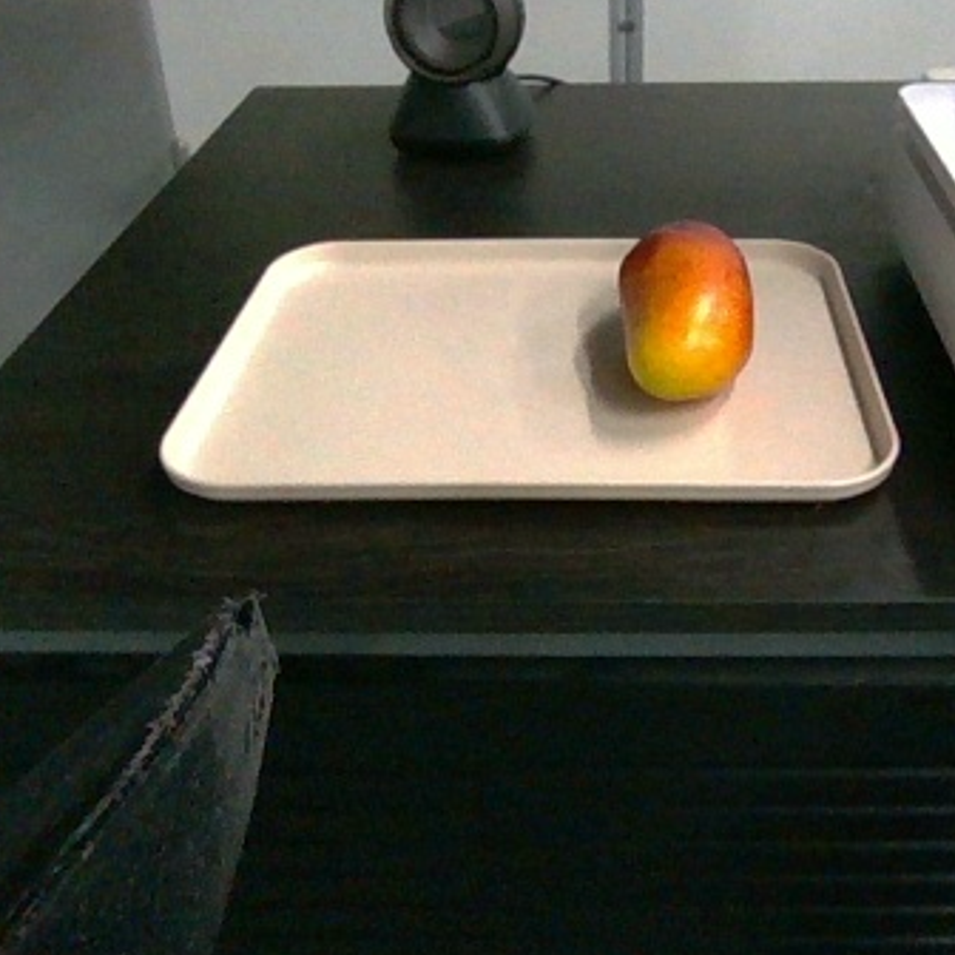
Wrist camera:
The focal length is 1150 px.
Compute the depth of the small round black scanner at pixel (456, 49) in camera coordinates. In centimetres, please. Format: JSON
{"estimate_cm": 75.2}
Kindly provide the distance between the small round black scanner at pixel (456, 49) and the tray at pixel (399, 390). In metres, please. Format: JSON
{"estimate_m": 0.318}
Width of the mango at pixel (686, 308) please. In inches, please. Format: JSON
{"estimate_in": 2.3}
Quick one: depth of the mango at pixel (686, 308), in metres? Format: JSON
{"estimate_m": 0.488}
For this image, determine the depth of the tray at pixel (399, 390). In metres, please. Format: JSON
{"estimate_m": 0.521}
